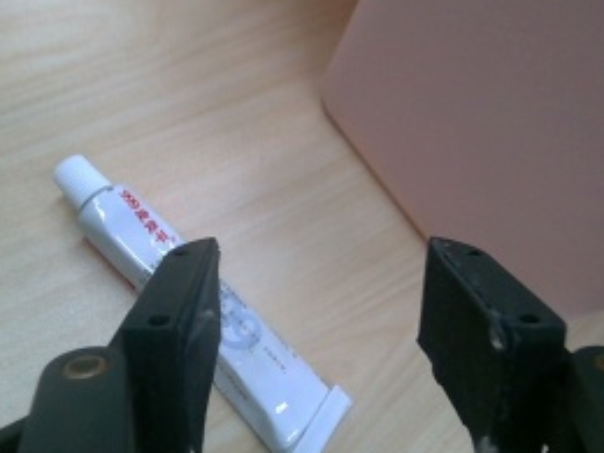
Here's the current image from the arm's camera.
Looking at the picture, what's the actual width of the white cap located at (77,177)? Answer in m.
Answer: 0.013 m
